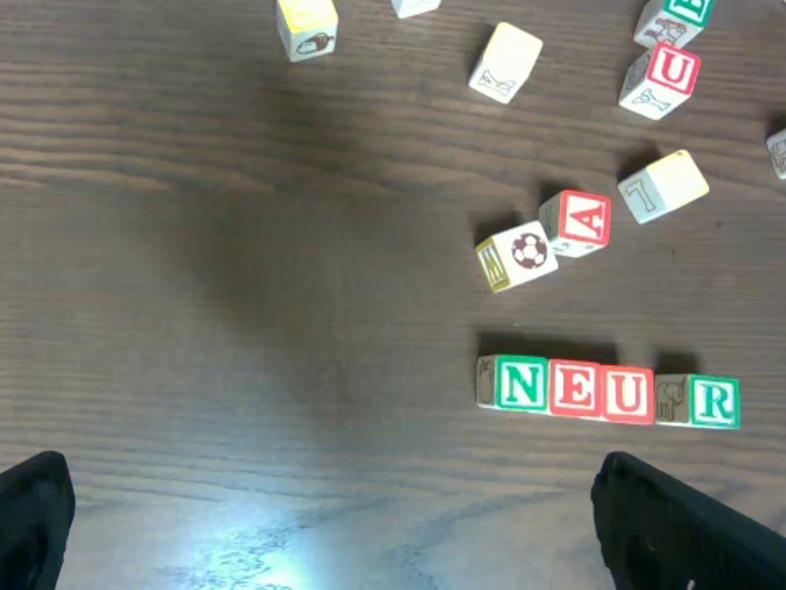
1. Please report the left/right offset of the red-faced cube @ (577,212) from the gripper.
Right by 14.4 cm
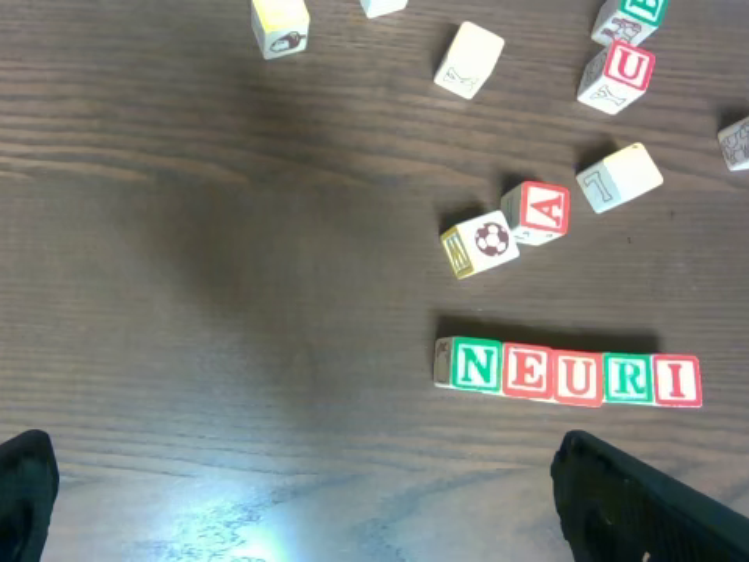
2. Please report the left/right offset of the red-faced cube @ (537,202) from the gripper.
Right by 14.4 cm
